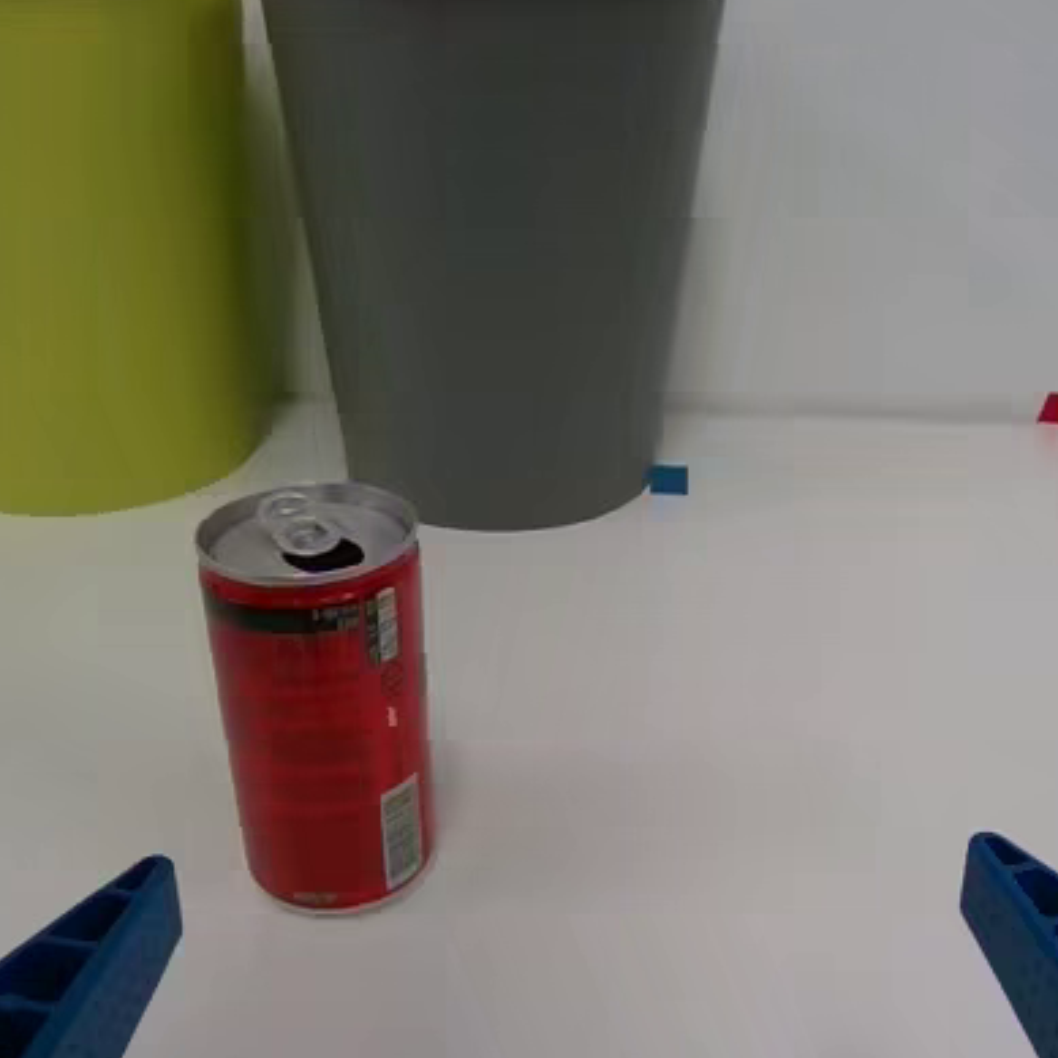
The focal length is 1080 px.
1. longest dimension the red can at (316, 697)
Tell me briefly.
Best guess, 4.3 inches.
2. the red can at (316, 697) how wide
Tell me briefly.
Best guess: 2.0 inches.
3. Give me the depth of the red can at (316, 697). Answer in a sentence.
I'd say 9.7 inches.
